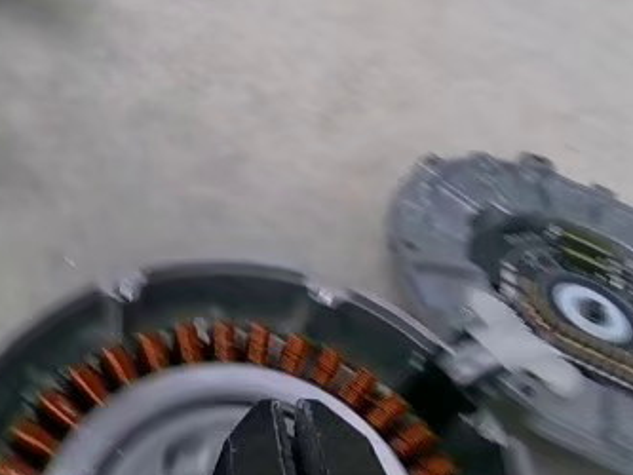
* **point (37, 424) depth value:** 10.0 cm.
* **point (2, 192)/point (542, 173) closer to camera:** Point (2, 192).
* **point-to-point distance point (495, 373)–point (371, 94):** 9.7 cm.
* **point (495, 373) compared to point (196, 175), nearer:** Point (495, 373).
